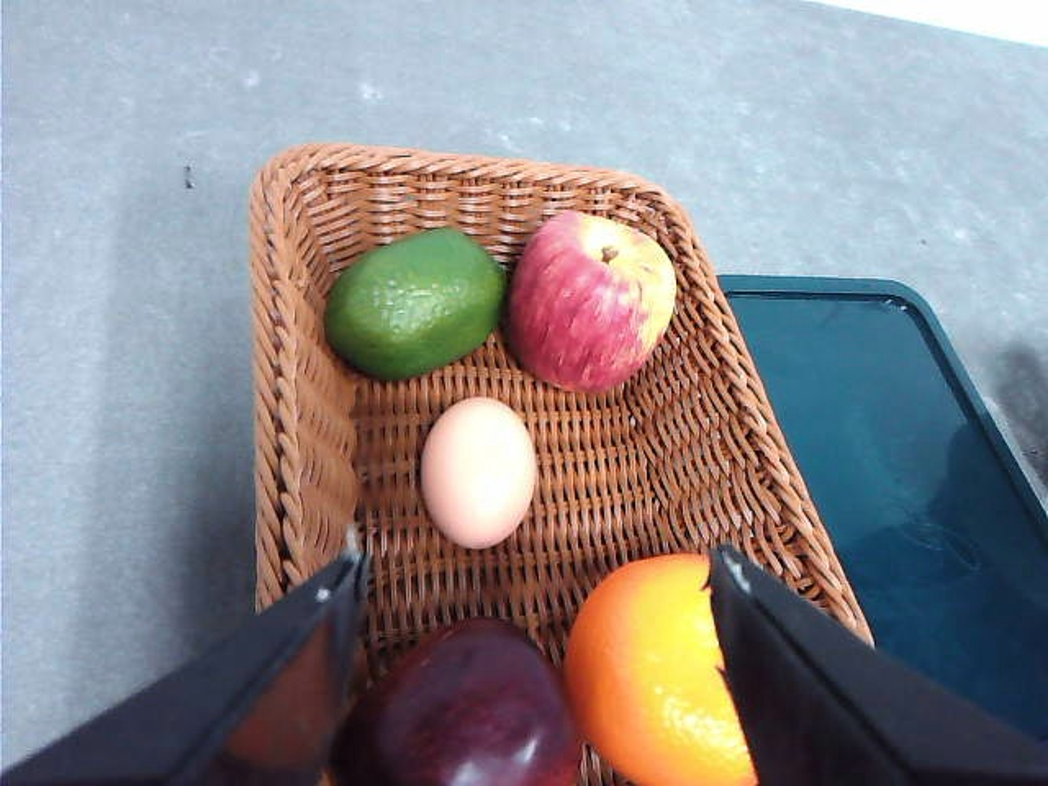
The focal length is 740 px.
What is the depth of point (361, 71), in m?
0.453
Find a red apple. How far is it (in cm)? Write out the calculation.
Pixel: (590, 302)
Edge pixels: (556, 386), (621, 223)
Span in pixels = √((621 − 556)² + (386 − 223)²) = 175 px
True span ≈ 7.6 cm
Depth = focal length × true span ÷ span in pixels = 740 × 7.6 ÷ 175 = 32.1 cm
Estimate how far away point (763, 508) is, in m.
0.291
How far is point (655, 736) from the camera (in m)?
0.223
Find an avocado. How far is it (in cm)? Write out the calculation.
Pixel: (413, 302)
Edge pixels: (329, 343), (501, 266)
Span in pixels = √((501 − 329)² + (343 − 266)²) = 188 px
True span ≈ 7.8 cm
Depth = focal length × true span ÷ span in pixels = 740 × 7.8 ÷ 188 = 30.7 cm
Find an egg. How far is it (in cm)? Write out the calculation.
Pixel: (477, 470)
Edge pixels: (479, 397), (479, 549)
Span in pixels = 549 − 397 = 152 px
True span ≈ 5.8 cm
Depth = focal length × true span ÷ span in pixels = 740 × 5.8 ÷ 152 = 28.2 cm
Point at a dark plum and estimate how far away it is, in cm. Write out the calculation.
Pixel: (467, 714)
Edge pixels: (359, 702), (567, 702)
Span in pixels = 567 − 359 = 208 px
True span ≈ 6.0 cm
Depth = focal length × true span ÷ span in pixels = 740 × 6.0 ÷ 208 = 21.3 cm
